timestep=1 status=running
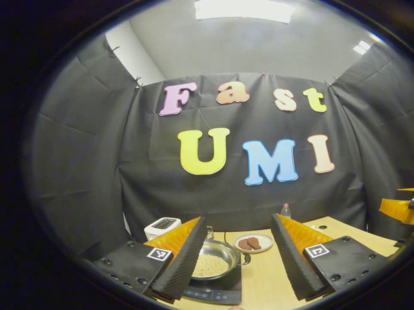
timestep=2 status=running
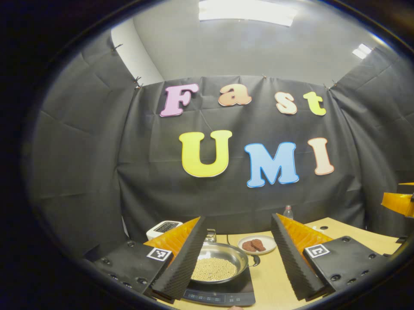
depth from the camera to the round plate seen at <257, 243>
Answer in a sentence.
The depth at the round plate seen at <257, 243> is 53.6 centimetres.
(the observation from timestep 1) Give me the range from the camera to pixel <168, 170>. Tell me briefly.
The distance between the lens and pixel <168, 170> is 90.0 centimetres.
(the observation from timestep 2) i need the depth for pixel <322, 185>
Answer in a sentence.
The estimated depth of pixel <322, 185> from the camera is 66.9 centimetres.
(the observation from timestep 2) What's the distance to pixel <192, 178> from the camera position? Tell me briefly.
Looking through the camera, pixel <192, 178> is about 85.3 centimetres away.
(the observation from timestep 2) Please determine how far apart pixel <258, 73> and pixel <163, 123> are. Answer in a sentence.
The direct distance between pixel <258, 73> and pixel <163, 123> works out to 220.9 centimetres.
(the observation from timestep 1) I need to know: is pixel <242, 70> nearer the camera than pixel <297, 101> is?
No
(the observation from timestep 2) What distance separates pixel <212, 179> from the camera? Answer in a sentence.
From where the picture was taken, pixel <212, 179> is about 83.6 centimetres away.
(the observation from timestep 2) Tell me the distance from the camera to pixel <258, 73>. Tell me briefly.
In camera coordinates, pixel <258, 73> has a depth of 204.5 centimetres.
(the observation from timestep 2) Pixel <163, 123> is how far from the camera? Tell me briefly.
The photo places pixel <163, 123> at a depth of 97.4 centimetres.
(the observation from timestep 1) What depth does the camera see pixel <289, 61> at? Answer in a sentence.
Seen from the camera, pixel <289, 61> lies at a depth of 153.8 centimetres.
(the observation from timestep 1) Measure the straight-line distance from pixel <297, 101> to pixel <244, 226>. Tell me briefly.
distance from pixel <297, 101> to pixel <244, 226> is roughly 112.8 centimetres
